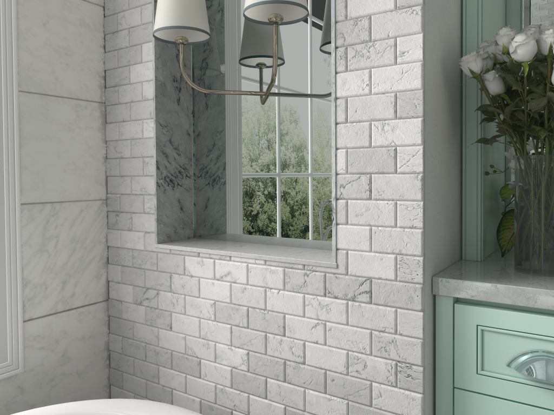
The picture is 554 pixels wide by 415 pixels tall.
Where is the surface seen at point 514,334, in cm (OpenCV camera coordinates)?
(55, 34, 111)

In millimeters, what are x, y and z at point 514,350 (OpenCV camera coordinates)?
(554, 382, 1117)

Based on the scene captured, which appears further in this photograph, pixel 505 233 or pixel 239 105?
pixel 239 105

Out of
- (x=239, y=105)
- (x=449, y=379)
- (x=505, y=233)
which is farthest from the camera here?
(x=239, y=105)

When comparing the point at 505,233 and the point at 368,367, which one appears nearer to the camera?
the point at 368,367

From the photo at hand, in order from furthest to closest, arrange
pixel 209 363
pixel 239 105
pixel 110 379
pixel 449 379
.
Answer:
1. pixel 110 379
2. pixel 239 105
3. pixel 209 363
4. pixel 449 379

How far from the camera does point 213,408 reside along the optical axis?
5.06ft

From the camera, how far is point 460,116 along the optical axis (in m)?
1.44

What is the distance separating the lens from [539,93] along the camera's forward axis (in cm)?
117

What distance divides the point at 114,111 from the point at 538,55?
139cm

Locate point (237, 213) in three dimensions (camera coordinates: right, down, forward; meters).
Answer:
(-0.14, 0.09, 1.70)

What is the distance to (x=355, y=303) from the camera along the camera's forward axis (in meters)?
1.25

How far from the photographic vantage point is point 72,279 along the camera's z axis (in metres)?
1.71

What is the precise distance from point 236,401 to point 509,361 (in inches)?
31.7

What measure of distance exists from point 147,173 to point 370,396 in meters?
1.02

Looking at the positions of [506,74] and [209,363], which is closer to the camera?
[506,74]

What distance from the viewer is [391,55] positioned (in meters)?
1.18

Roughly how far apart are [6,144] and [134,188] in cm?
43

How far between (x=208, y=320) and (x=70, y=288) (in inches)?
21.3

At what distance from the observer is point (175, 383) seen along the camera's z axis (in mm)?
1639

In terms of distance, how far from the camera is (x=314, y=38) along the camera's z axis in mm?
1511

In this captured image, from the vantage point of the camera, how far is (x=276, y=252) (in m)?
1.46

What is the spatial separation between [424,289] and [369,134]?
41 cm
